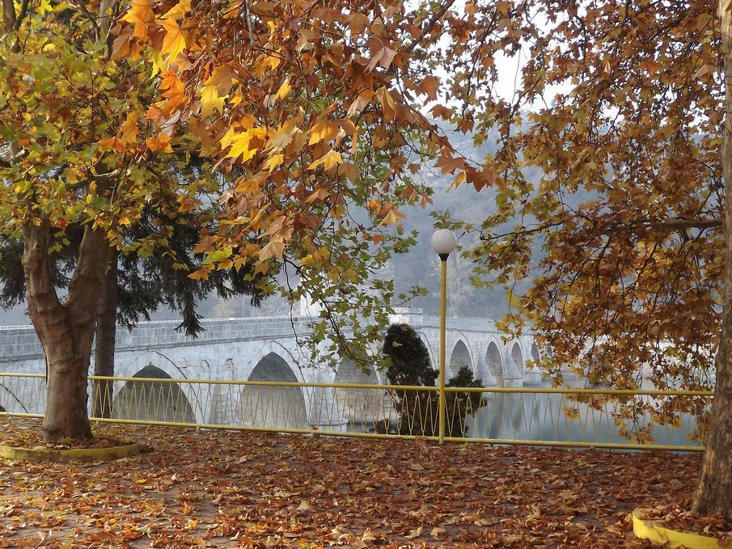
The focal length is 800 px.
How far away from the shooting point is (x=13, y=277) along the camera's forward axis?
15504 mm

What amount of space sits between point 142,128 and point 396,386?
5.83 meters

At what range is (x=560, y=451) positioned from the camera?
11.3 meters

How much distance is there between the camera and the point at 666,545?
6053mm

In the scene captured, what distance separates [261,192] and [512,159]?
6768 millimetres

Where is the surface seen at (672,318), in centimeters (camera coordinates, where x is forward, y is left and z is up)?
(1038, -391, -57)

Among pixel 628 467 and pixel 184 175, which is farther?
pixel 184 175

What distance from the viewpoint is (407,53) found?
16.0 ft

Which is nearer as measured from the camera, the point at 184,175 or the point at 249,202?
the point at 249,202

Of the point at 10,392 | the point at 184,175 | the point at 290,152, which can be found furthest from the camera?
the point at 10,392

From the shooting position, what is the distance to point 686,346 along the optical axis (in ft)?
35.4

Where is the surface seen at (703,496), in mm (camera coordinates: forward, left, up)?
(6245, -2589, -1703)

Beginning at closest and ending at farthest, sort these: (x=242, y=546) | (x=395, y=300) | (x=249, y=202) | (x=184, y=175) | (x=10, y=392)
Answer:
1. (x=249, y=202)
2. (x=242, y=546)
3. (x=184, y=175)
4. (x=10, y=392)
5. (x=395, y=300)

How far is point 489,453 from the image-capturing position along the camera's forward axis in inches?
441

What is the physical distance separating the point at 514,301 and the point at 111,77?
19.2 feet

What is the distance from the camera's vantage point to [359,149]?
8995 millimetres

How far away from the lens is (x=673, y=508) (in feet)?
21.4

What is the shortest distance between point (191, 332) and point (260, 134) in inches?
563

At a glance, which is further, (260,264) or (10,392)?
(10,392)

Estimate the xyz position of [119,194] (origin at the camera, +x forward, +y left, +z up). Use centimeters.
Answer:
(937, 290, 94)

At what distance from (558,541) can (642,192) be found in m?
5.17

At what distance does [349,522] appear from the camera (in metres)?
7.00

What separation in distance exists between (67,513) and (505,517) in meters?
3.99
